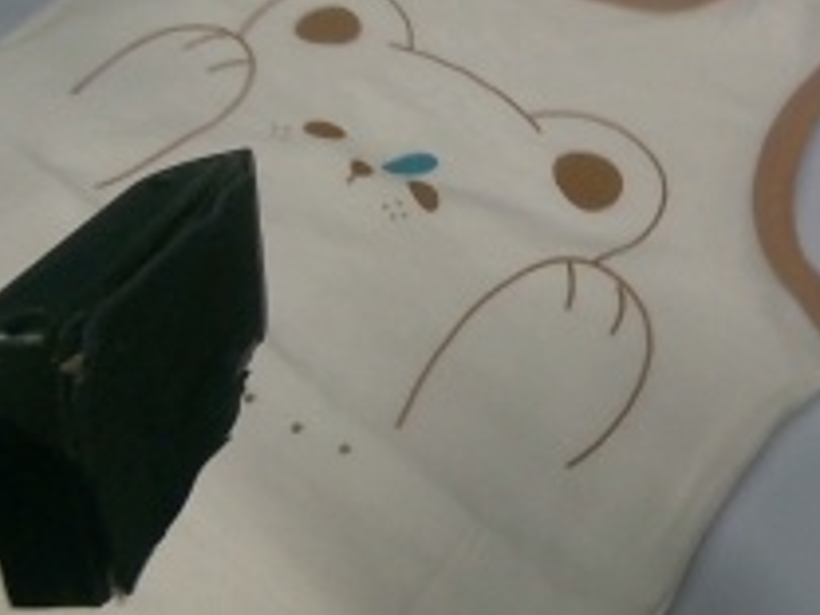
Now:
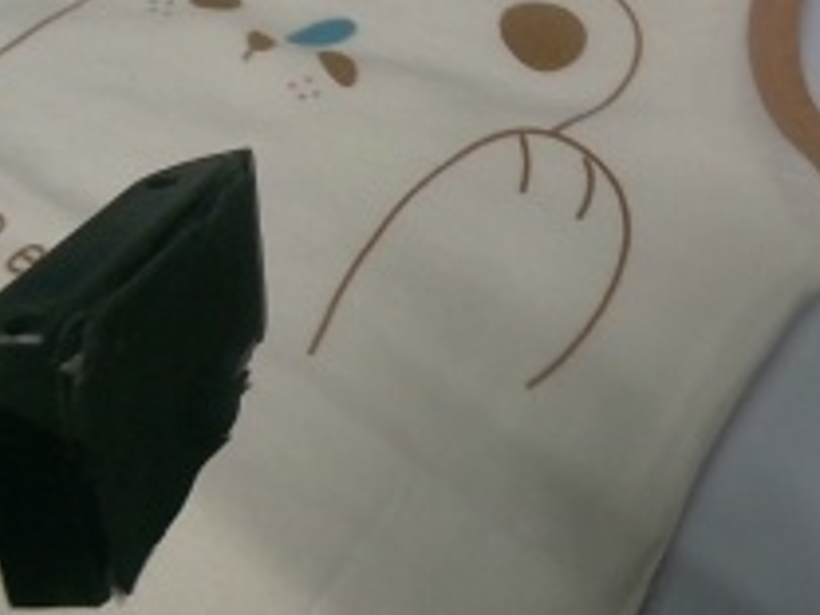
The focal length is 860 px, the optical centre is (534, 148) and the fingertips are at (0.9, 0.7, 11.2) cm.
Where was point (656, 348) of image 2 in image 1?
[669, 443]
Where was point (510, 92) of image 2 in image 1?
[560, 226]
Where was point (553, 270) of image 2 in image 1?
[590, 373]
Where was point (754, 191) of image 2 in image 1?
[752, 322]
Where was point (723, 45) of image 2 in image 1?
[732, 199]
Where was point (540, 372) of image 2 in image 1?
[578, 455]
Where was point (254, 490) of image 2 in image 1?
[348, 533]
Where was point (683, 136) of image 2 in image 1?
[698, 272]
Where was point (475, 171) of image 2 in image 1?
[530, 289]
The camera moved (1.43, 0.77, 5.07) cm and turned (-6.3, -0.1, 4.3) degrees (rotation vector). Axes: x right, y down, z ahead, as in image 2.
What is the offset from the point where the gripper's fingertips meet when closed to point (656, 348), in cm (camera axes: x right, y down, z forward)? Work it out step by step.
In image 1: (669, 443)
Lens distortion: small
With the camera's turn undone = (669, 443) rotated by (6.3, 0.1, -4.3) degrees = (684, 330)
Parallax in x = 684 - 656 = 28 px
Pixels from centre = 684 - 534 = 150 px
Depth = (focal length · move right - pixels from centre · move ahead) / parallax = (860 · 1.43 - 150 · 5.07) / 28 = (1229.8 - 760.5) / 28 = 469.3 / 28 = 16.8 cm
Right of the camera = (x - centre x) · depth / focal length = (656 - 534) · 16.8 / 860 = 2.4 cm
Down from the camera = (y - centre y) · depth / focal length = (348 - 148) · 16.8 / 860 = 3.9 cm
Offset = (right, down, depth) - fingertips = (2.4, 3.9, 16.8) - (0.9, 0.7, 11.2) = (1.5, 3.2, 5.6) cm
Between the fingers? no
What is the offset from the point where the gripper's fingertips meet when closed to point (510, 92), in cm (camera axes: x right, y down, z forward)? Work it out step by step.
In image 1: (560, 226)
Lens distortion: small
With the camera's turn undone = (560, 226) rotated by (6.3, 0.1, -4.3) degrees = (564, 129)
Parallax in x = 564 - 510 = 54 px
Pixels from centre = 564 - 534 = 30 px
Depth = (focal length · move right - pixels from centre · move ahead) / parallax = (860 · 1.43 - 30 · 5.07) / 54 = (1229.8 - 152.1) / 54 = 1077.7 / 54 = 20.0 cm
Right of the camera = (x - centre x) · depth / focal length = (510 - 534) · 20.0 / 860 = -0.6 cm
Down from the camera = (y - centre y) · depth / focal length = (92 - 148) · 20.0 / 860 = -1.3 cm
Offset = (right, down, depth) - fingertips = (-0.6, -1.3, 20.0) - (0.9, 0.7, 11.2) = (-1.5, -2.0, 8.8) cm
Between the fingers? no
